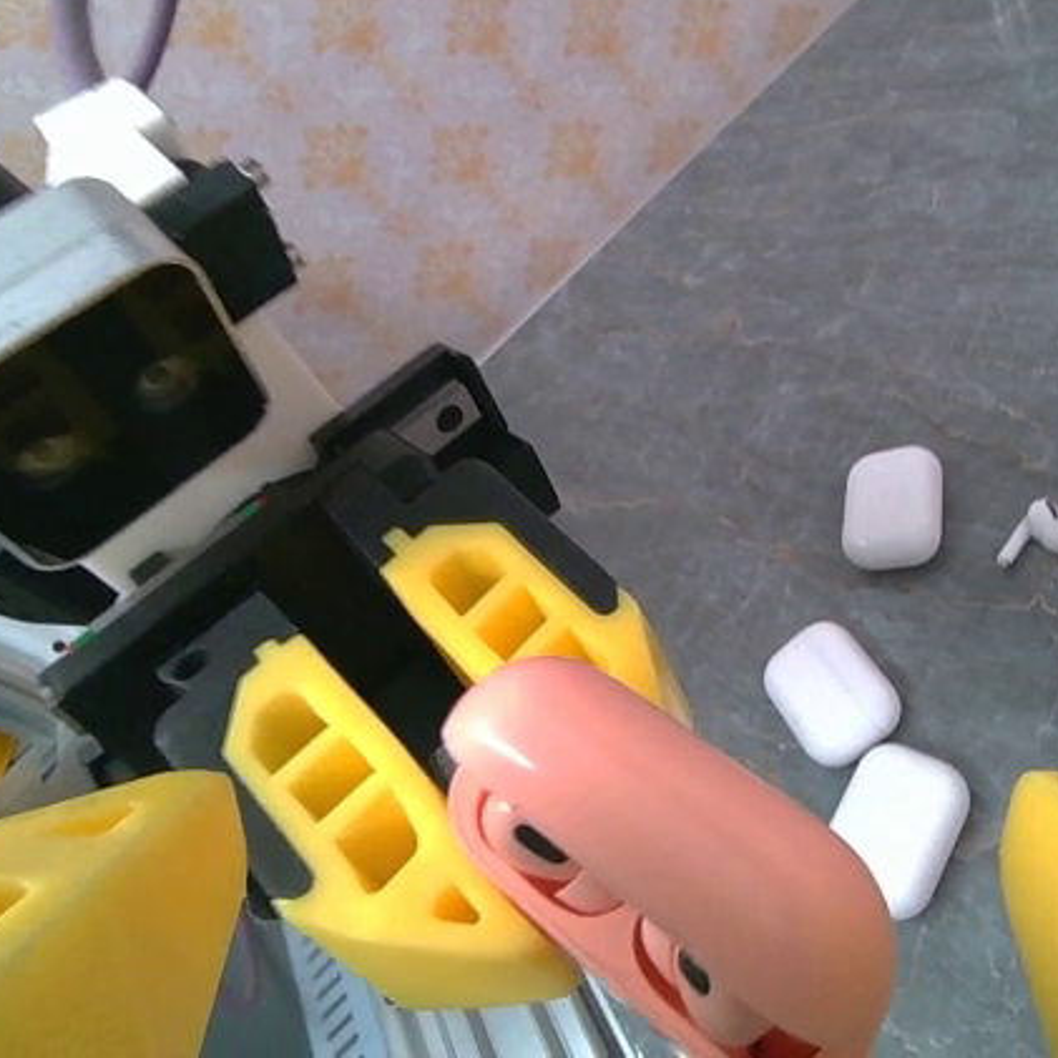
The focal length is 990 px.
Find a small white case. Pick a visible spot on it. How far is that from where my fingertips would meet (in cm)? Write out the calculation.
Where the fingertips would meet: at (622, 816), depth ≈ 9.3 cm
Small white case: at (840, 707), depth ≈ 39.9 cm
Forward = object depth - fingertip depth = 39.9 - 9.3 = 30.6 cm
Right of the fingertips ≈ 9.0 cm
Down from the fingertips ≈ 7.1 cm
Distance = √(forward² + right² + down²) = √(30.6² + 9.0² + 7.1²) = 32.7 cm
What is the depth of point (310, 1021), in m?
0.48
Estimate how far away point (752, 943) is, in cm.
10.3
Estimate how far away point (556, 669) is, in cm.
12.4
